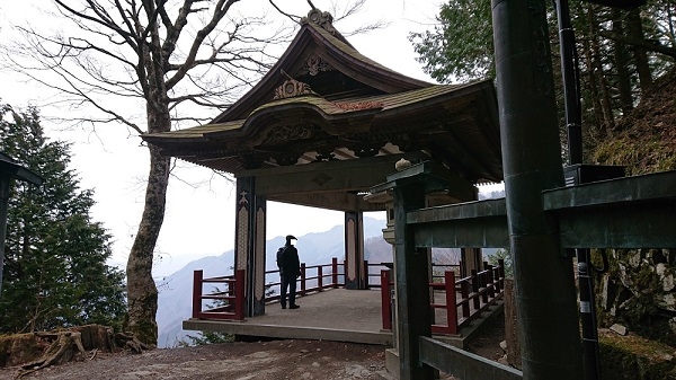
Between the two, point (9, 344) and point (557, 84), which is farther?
point (557, 84)

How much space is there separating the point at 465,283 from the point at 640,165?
10.9 feet

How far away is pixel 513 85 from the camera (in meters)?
1.91

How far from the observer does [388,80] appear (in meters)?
8.01

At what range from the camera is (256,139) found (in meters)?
7.69

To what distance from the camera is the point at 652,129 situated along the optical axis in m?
6.57

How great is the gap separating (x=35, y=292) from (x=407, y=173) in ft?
52.9

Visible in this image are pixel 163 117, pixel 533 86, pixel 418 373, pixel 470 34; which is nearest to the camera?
pixel 533 86

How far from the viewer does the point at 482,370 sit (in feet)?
7.56

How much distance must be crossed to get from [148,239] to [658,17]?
1402 centimetres

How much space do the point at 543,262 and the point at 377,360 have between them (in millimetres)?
4707

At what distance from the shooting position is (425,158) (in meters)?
7.20

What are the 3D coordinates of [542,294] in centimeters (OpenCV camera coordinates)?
(94, 48, 175)

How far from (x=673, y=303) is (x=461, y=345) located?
2.61m

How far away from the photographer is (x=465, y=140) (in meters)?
8.04

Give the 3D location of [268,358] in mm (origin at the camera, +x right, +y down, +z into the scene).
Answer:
(-1153, 2794, 6316)

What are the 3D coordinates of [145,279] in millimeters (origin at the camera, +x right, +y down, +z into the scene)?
(-5808, 2691, 11477)

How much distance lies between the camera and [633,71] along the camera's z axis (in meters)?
9.47

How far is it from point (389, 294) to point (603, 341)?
2.91 meters

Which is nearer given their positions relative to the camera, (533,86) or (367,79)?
(533,86)

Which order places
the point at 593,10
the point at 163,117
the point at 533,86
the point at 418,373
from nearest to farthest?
the point at 533,86 → the point at 418,373 → the point at 593,10 → the point at 163,117

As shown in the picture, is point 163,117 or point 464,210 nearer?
point 464,210

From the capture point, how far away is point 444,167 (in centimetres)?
838
